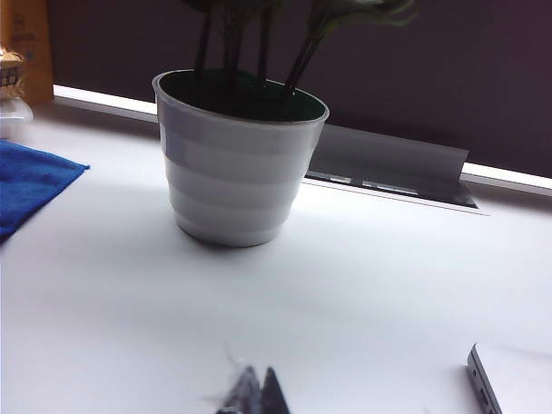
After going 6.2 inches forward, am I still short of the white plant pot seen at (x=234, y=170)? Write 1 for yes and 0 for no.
1
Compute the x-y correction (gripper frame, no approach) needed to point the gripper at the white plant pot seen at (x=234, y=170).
Move the gripper 2 inches left and 2 inches down.
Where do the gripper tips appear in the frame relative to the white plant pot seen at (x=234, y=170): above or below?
In the frame, the gripper tips are below the white plant pot seen at (x=234, y=170).
